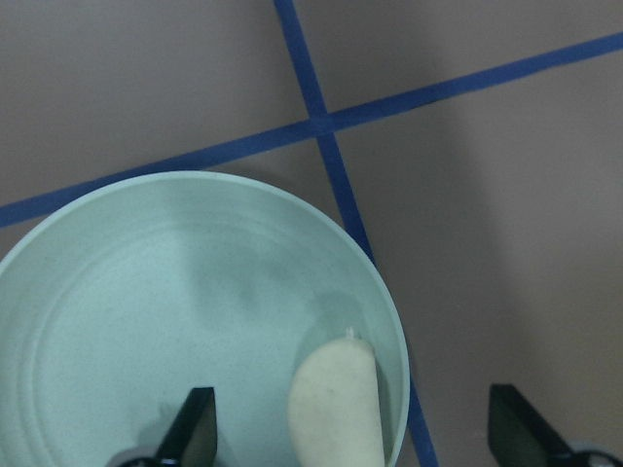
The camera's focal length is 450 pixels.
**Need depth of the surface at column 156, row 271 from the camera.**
22.1 centimetres

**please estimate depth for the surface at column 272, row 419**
22.7 centimetres

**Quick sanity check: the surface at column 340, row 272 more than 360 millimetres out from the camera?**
No

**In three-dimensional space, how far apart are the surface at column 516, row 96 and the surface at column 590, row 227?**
8.5 centimetres

